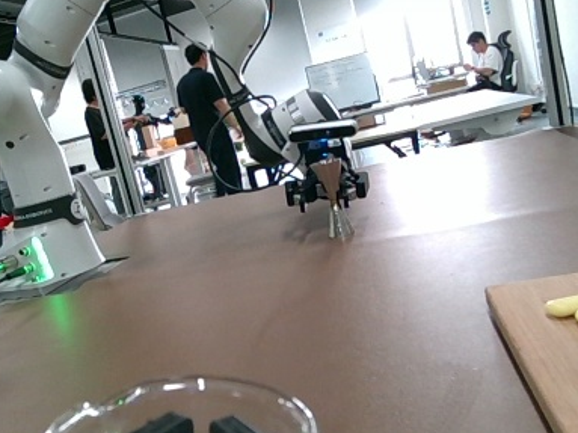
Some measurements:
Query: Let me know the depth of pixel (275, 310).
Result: 64.0 cm.
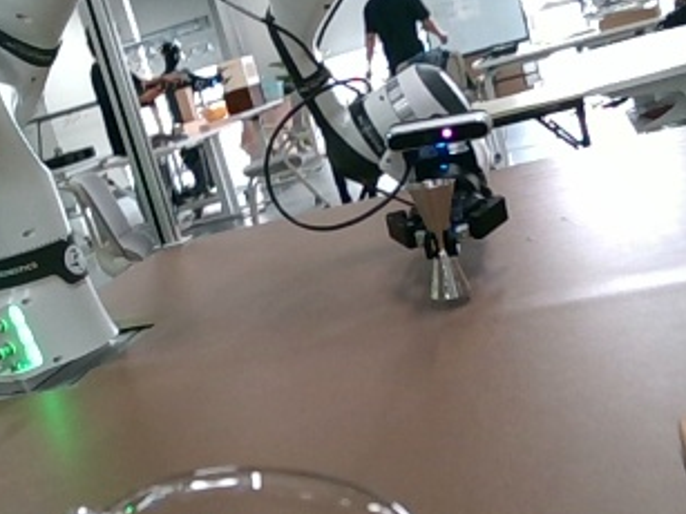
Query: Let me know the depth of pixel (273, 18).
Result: 100.1 cm.
